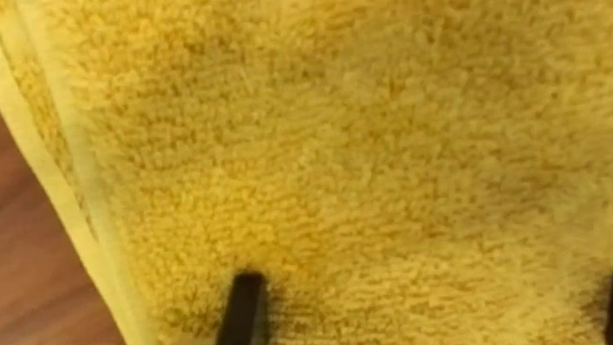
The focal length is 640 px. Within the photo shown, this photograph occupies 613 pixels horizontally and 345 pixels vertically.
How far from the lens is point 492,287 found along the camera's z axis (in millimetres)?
159

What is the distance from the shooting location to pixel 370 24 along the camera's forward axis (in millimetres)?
141

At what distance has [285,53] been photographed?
0.142 m

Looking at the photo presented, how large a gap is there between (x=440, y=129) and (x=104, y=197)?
80mm

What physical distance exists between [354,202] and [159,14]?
0.197 ft

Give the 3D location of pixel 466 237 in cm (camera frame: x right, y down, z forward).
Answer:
(4.0, 1.6, 15.5)

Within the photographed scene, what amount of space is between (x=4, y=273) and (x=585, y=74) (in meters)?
0.156

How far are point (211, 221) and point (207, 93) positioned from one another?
3.0cm

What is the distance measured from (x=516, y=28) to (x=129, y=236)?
101 mm

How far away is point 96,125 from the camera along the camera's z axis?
0.476 feet

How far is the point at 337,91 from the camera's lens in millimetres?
145

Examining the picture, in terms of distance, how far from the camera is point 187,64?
0.466 ft

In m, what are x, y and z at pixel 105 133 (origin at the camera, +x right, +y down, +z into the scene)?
(-0.045, -0.008, 0.146)

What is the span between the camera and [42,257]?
172 mm

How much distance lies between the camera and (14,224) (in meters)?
0.169

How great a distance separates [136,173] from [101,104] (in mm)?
17

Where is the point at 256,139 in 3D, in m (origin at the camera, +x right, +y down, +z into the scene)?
(-0.011, -0.007, 0.148)

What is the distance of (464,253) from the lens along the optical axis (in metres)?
0.157
